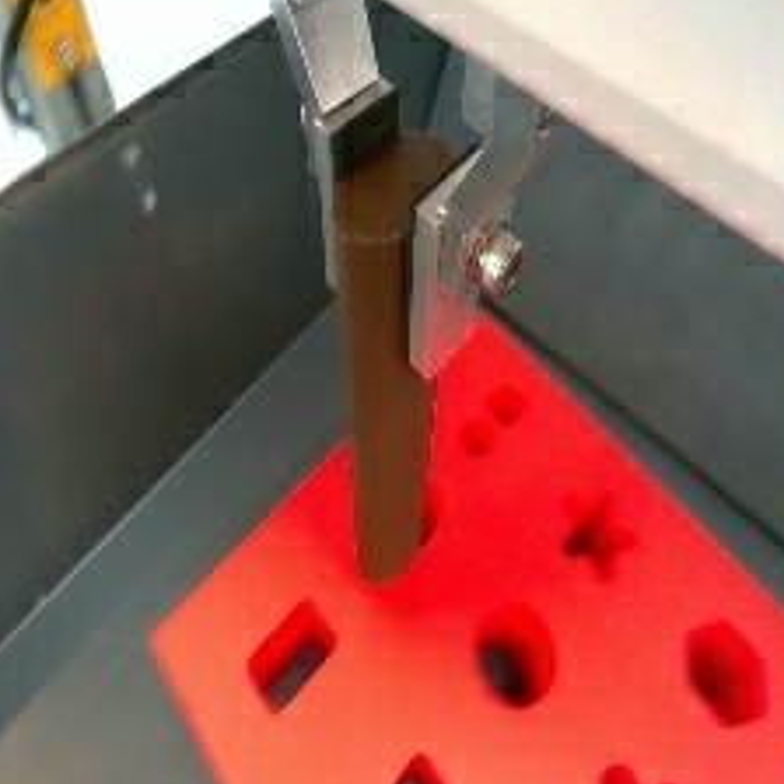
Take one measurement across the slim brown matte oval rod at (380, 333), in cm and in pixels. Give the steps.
Real size ≈ 14.5 cm
Opposite edges: (364, 575), (394, 142)
Size in the image = √((394 - 364)² + (575 - 142)²) = 434 px
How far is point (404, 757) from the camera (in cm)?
22.8
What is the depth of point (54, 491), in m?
0.293
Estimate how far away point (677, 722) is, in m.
0.234
